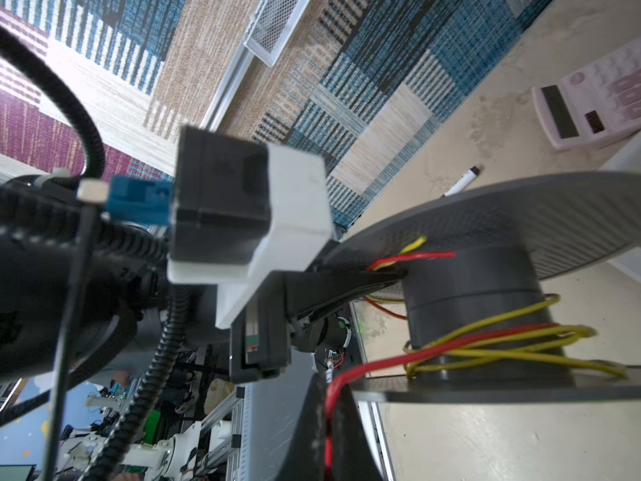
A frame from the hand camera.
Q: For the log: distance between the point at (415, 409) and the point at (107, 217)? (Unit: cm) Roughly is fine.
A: It comes to 44 centimeters.
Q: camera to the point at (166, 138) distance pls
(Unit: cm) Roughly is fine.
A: 59 centimeters, roughly.
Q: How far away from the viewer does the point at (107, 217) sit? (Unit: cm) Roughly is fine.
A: The camera is 8 centimeters from the point at (107, 217).
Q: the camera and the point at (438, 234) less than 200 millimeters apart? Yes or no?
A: yes
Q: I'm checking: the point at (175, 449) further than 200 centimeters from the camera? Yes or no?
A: no
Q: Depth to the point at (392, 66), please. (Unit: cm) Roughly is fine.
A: Somewhere near 55 centimeters.
